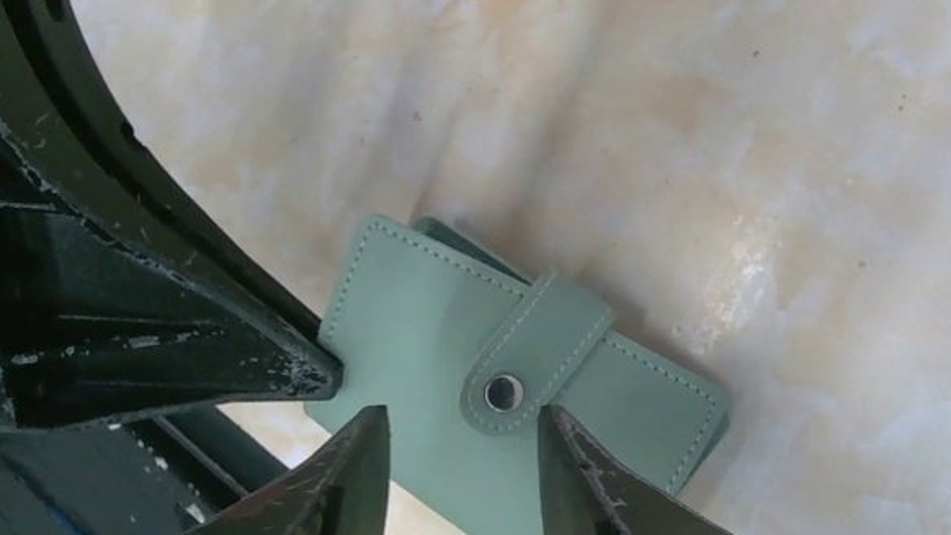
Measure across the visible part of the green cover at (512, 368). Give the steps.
Actual span ≈ 7.4 cm
Edge pixels: (418, 497), (575, 283)
Apparent span = √((575 − 418)² + (497 − 283)²) = 265 px
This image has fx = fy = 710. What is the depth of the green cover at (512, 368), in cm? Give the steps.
Depth = focal length × actual span ÷ apparent span = 710 × 7.4 ÷ 265 = 19.8 cm
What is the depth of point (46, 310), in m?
0.167
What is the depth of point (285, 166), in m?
0.256
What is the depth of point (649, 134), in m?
0.193
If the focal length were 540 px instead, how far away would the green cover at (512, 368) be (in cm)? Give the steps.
Depth = focal length × actual span ÷ apparent span = 540 × 7.4 ÷ 265 = 15.1 cm
